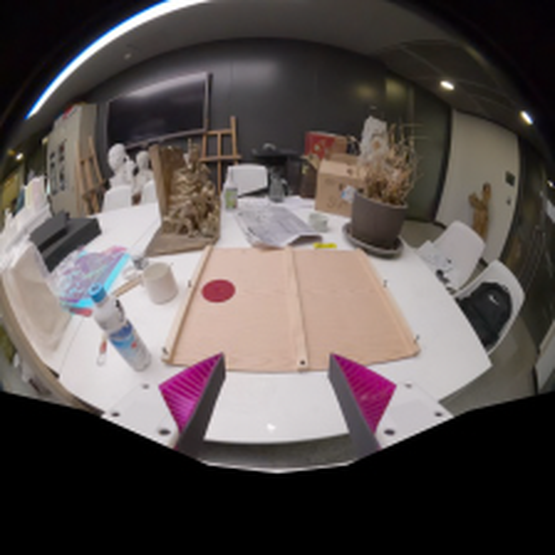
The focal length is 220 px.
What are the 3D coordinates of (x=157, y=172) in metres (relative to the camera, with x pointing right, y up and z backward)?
(-0.451, 0.387, -0.641)

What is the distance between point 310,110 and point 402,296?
2.549m

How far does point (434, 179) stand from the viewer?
3.016 m

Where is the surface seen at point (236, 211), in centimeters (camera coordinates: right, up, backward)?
(-20.6, 31.5, -101.1)

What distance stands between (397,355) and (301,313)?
0.249 m

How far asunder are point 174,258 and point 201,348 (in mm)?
394

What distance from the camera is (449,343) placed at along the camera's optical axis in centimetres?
42.9

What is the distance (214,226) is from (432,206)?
4.415 metres

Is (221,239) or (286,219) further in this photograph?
(286,219)

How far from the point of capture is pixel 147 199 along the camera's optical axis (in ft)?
4.975

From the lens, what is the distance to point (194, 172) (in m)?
0.819

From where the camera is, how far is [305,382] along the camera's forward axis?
374 millimetres

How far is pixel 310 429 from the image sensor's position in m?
0.295

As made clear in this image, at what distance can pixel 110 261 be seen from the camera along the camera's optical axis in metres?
0.608

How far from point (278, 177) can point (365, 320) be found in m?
0.894

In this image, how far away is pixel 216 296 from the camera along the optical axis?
54.9 centimetres

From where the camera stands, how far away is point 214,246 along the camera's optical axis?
761mm

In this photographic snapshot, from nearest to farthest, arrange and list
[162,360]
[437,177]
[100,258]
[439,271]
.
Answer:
1. [162,360]
2. [100,258]
3. [439,271]
4. [437,177]

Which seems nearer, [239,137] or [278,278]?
[278,278]

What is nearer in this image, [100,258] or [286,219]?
[100,258]

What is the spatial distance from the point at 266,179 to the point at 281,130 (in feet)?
3.067

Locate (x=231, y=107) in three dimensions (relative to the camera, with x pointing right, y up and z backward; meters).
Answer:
(-0.559, 1.996, -1.924)

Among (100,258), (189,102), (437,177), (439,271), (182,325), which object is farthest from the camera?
(437,177)
